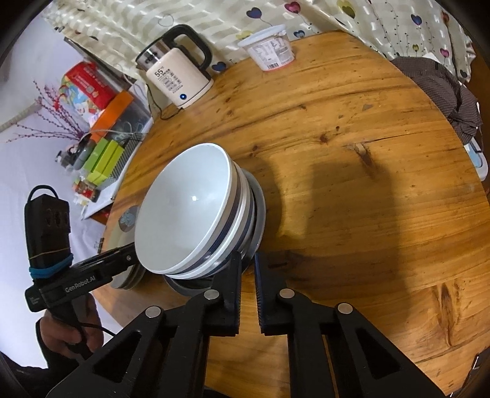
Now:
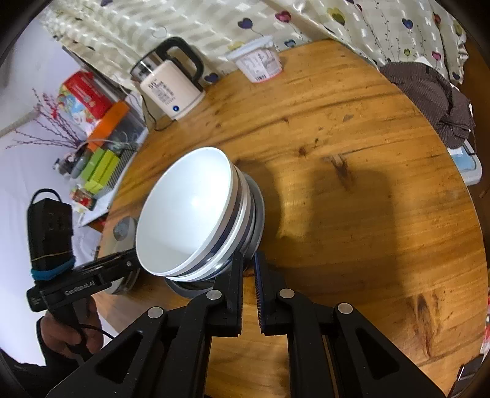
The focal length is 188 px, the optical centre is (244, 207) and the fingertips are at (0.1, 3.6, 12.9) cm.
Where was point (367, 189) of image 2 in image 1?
[392, 178]
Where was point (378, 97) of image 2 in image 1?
[394, 88]
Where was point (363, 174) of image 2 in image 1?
[387, 163]
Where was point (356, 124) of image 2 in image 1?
[375, 113]
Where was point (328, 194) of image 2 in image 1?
[353, 181]
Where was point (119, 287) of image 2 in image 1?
[126, 280]
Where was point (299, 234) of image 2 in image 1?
[325, 222]
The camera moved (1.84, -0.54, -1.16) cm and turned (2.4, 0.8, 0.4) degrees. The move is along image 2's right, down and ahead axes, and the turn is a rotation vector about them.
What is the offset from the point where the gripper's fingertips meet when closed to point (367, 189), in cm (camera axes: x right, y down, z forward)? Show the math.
Match in image 1: (392, 178)
Lens distortion: too large to triangulate
Depth ≈ 14.0 cm
Right of the camera ≈ 10.9 cm
Down from the camera ≈ -1.6 cm
Offset = (right, down, depth) − fingertips = (10.9, -1.6, 14.0) − (0.1, 3.6, 12.9) = (10.8, -5.2, 1.1) cm
Is that point where the fingertips would close? no
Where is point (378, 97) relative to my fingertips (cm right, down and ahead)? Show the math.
Match in image 1: (394, 88)
Lens distortion: too large to triangulate
Depth ≈ 17.4 cm
Right of the camera ≈ 18.1 cm
Down from the camera ≈ -15.0 cm
Offset = (right, down, depth) − fingertips = (18.1, -15.0, 17.4) − (0.1, 3.6, 12.9) = (18.0, -18.6, 4.5) cm
Is that point where the fingertips would close? no
